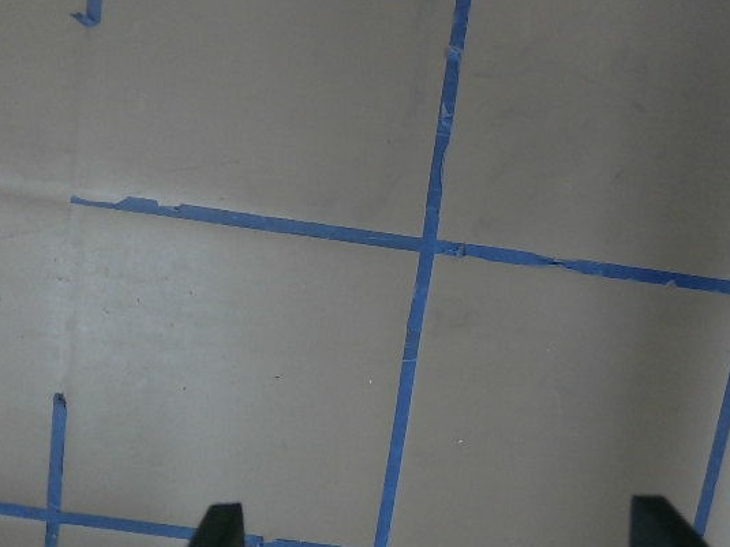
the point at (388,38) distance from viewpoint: 431 millimetres
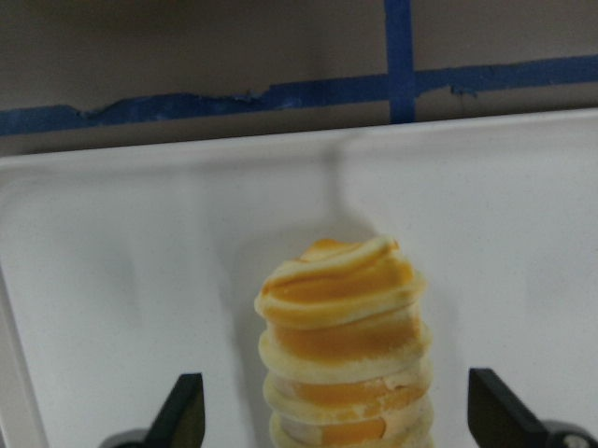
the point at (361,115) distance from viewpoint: 173 millimetres
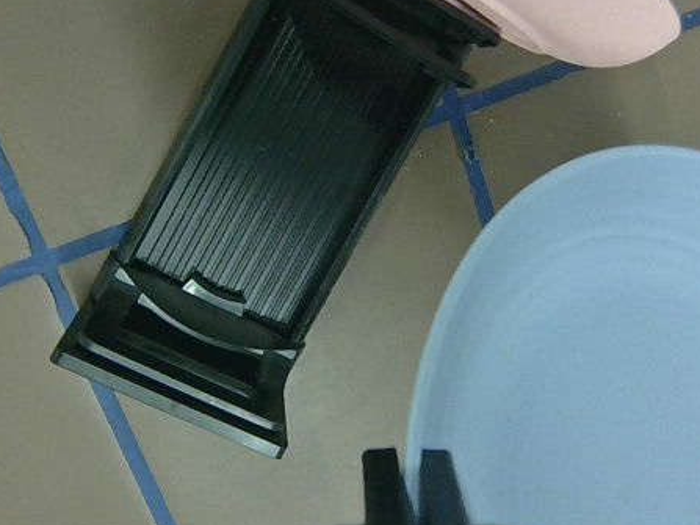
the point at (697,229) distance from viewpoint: 188 millimetres
